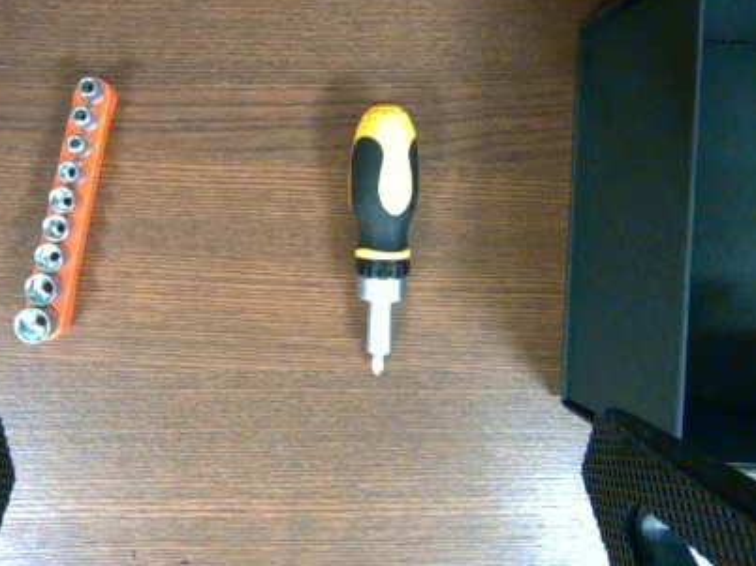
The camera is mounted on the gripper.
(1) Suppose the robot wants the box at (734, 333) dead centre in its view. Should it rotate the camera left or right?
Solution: right
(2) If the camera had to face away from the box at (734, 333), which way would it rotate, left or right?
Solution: left
